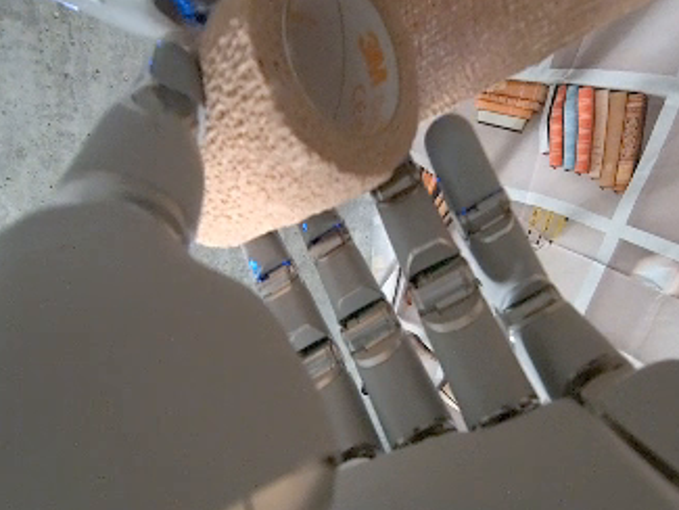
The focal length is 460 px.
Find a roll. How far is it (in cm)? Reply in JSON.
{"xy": [308, 67], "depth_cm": 10.0}
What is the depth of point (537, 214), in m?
0.696
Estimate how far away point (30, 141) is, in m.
0.635
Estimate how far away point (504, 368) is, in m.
0.103
